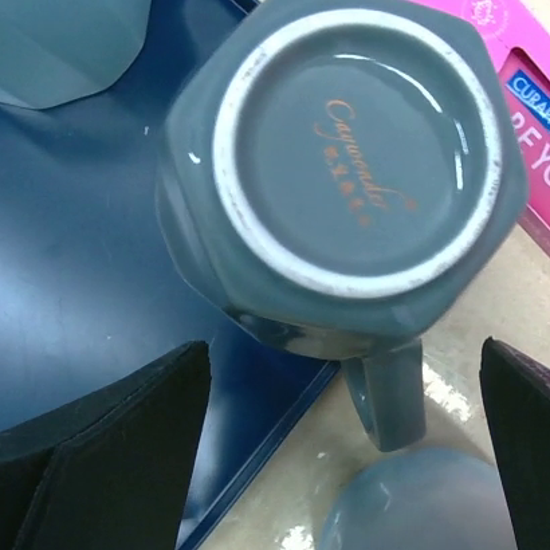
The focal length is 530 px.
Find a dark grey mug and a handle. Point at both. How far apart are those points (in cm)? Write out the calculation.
Dark grey mug: pixel (342, 177), depth ≈ 8.4 cm
Handle: pixel (384, 380), depth ≈ 12.3 cm
Gap in the image plane ≈ 4.0 cm
Depth gap = 12.3 - 8.4 = 3.9 cm
Straight-line distance = sqrt(gap in the image plane^2 + depth gap^2) = sqrt(4.0^2 + 3.9^2) = 5.6 cm
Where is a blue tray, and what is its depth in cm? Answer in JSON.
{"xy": [47, 291], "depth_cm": 18.9}
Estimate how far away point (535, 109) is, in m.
0.175
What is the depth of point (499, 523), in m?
0.140
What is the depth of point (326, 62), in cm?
8.2
